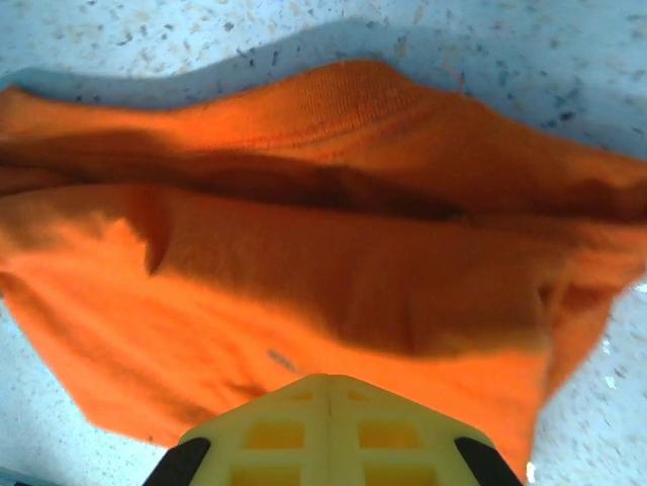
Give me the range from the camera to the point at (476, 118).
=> 9.2 cm
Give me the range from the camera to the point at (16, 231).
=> 13.3 cm
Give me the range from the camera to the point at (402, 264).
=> 10.3 cm
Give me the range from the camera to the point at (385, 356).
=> 10.1 cm
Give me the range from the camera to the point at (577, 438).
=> 15.3 cm
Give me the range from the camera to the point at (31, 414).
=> 36.3 cm
